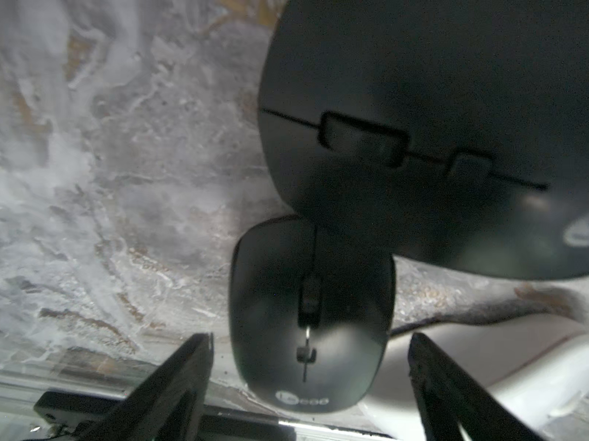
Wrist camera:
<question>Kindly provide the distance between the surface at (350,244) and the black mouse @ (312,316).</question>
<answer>Roughly 25 mm.</answer>
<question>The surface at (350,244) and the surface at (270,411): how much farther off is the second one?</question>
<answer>Roughly 122 mm.</answer>
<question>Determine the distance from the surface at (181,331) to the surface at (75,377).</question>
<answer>Roughly 120 mm.</answer>
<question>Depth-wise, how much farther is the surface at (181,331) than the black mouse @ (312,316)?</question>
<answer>Roughly 65 mm.</answer>
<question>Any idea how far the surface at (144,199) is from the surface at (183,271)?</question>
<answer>Roughly 35 mm.</answer>
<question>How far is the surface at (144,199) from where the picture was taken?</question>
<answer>Roughly 94 mm.</answer>
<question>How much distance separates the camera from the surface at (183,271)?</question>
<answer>Roughly 114 mm.</answer>
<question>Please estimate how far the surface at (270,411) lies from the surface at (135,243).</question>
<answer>Roughly 159 mm.</answer>
